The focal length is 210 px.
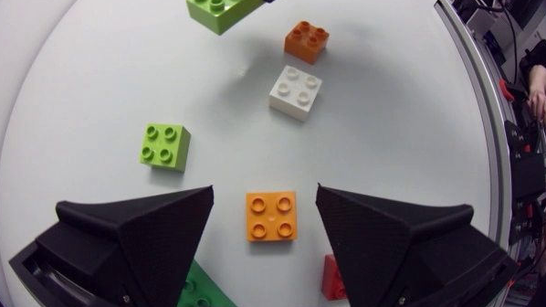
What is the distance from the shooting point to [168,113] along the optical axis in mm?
159

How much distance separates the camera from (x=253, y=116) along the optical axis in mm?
161

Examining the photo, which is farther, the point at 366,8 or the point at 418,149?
the point at 366,8

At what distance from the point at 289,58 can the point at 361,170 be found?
0.12 meters

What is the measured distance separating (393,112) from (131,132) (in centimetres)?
24.1

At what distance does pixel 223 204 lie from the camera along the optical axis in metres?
0.14

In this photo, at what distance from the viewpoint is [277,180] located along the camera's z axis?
15.0 centimetres

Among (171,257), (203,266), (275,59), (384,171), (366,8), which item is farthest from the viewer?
(366,8)

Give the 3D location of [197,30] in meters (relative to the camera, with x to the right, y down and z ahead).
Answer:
(-0.081, -0.131, 0.184)

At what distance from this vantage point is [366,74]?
177 millimetres

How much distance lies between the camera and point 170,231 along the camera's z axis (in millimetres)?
69

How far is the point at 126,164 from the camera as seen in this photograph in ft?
0.48

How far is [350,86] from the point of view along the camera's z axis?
173mm

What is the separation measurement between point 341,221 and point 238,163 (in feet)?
0.29

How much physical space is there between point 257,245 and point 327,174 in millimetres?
72

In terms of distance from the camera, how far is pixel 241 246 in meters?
0.14

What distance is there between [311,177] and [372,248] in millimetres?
93

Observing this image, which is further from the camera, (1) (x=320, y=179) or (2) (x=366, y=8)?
(2) (x=366, y=8)

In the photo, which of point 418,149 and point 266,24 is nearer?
point 418,149

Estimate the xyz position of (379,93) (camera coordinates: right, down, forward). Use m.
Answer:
(0.102, -0.054, 0.173)

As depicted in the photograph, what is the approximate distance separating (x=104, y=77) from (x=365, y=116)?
0.28m

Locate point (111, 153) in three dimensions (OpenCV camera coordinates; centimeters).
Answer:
(-14.7, 0.4, 14.8)

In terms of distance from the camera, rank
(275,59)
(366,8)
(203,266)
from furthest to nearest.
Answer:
(366,8)
(275,59)
(203,266)
